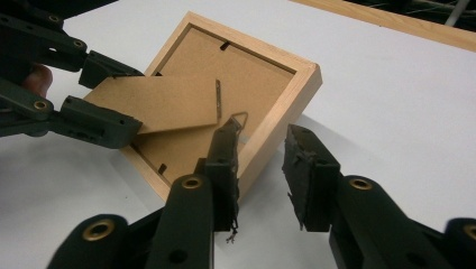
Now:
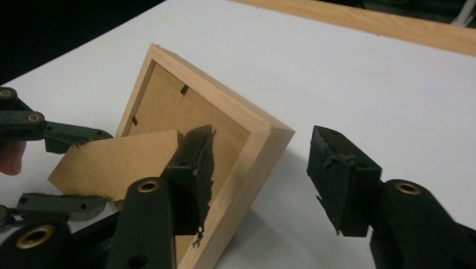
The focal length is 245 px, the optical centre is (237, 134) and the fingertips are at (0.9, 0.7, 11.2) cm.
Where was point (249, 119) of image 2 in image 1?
[295, 60]
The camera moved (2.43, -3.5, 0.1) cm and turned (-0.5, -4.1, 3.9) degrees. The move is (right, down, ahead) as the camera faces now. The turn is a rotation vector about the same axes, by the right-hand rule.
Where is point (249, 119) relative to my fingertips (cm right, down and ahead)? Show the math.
Match in image 1: (295, 60)
Lens distortion: small
With the camera's turn undone = (295, 60) rotated by (0.5, 4.1, -3.9) degrees = (309, 52)
Shift in y = 52 - 119 = -67 px
Pixels from centre = 52 - 134 = -82 px
Depth = (focal length × move down - pixels from centre × move ahead) / shift = (245 × (-3.5) - (-82) × 0.1) / (-67) = (-857.5 - (-8.2)) / (-67) = -849.3 / (-67) = 12.7 cm
Right of the camera = (x - centre x) × depth / focal length = (249 - 237) × 12.7 / 245 = 0.6 cm
Down from the camera = (y - centre y) × depth / focal length = (119 - 134) × 12.7 / 245 = -0.8 cm
Offset = (right, down, depth) - fingertips = (0.6, -0.8, 12.7) - (0.9, 0.7, 11.2) = (-0.3, -1.5, 1.5) cm
Would the fingertips close on that exact spot? no
